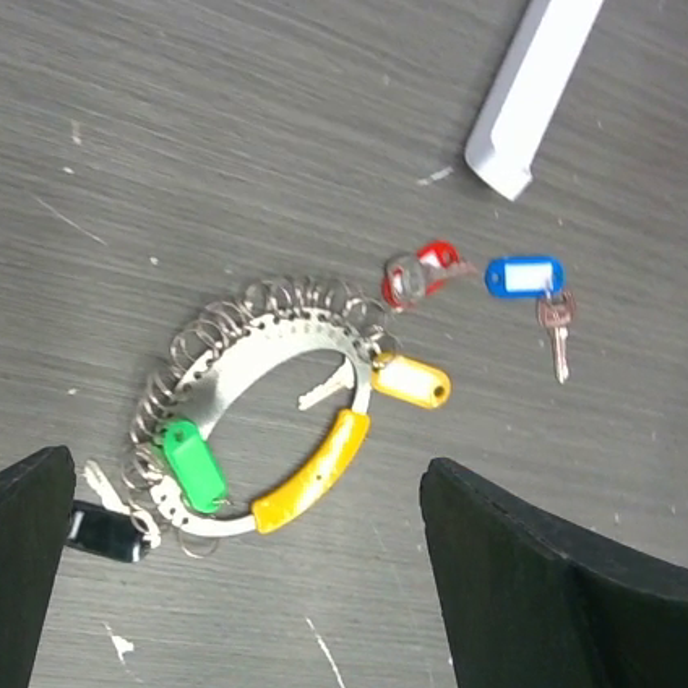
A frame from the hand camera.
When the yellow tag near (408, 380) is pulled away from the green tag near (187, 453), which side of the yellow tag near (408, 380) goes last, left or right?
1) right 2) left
2) left
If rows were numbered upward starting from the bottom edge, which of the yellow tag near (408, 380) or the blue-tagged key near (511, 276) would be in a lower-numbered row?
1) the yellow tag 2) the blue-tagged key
1) the yellow tag
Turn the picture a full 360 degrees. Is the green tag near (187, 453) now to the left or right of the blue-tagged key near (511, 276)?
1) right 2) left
2) left
